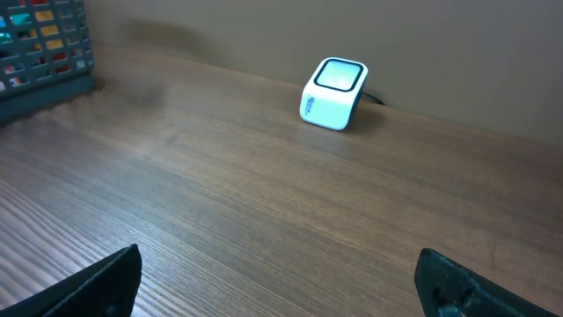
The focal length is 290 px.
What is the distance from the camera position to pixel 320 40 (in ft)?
1.941

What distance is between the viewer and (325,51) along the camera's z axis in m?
0.601

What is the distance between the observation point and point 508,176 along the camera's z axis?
0.421 m

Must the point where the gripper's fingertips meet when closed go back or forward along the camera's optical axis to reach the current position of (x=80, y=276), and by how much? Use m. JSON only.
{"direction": "back", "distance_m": 0.025}

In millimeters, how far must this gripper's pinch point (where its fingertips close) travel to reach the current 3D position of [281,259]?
201

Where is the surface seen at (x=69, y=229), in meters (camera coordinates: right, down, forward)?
(-0.221, 0.076, 0.298)

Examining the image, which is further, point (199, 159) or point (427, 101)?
point (427, 101)

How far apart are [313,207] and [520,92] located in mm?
435

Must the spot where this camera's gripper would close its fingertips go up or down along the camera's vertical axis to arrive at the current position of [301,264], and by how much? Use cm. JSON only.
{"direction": "down", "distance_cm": 7.1}

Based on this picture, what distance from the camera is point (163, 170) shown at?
386 mm

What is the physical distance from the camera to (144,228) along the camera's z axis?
30.6 cm

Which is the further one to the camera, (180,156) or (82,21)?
(82,21)

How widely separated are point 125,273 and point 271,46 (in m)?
0.635

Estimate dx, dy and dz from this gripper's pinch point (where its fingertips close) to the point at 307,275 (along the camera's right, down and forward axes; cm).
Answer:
(2.8, 7.7, 17.7)

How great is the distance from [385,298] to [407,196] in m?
0.155

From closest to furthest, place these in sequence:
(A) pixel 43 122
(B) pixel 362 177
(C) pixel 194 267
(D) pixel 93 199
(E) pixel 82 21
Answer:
(C) pixel 194 267
(D) pixel 93 199
(B) pixel 362 177
(A) pixel 43 122
(E) pixel 82 21

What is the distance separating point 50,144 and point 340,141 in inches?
17.52

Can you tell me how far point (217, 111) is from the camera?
0.532 meters

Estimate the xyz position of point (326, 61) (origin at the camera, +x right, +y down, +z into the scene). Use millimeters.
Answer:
(90, -180, 535)

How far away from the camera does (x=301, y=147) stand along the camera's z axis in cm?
45.0

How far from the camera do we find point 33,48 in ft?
1.591

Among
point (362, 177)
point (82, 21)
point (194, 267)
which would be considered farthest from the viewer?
point (82, 21)

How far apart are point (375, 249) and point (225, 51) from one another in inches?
23.46

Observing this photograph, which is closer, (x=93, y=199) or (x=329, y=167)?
(x=93, y=199)

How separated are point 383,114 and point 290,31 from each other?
10.46 inches

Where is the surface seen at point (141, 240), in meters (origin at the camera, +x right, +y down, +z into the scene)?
(-0.141, 0.086, 0.292)

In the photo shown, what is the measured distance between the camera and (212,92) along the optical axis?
60.6cm
